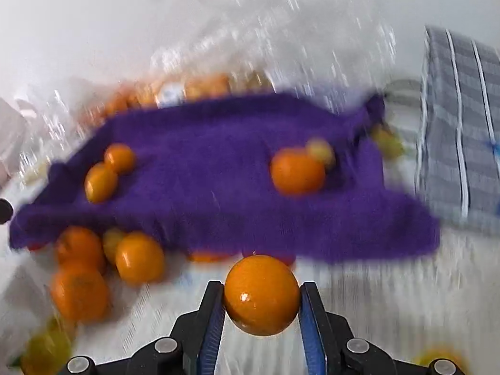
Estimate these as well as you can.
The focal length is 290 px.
(1) how wide the round orange located at (261, 294) is?
Solution: Approx. 0.03 metres
(2) What's the z-distance of the grey checked cushion located at (466, 122) from the camera?
Solution: Approx. 0.23 metres
(3) what depth is the white tablecloth located at (375, 320) at
Solution: Approx. 0.15 metres
(4) Say how far the grey checked cushion located at (466, 122) is from the round orange located at (261, 294).
Solution: Approx. 0.27 metres
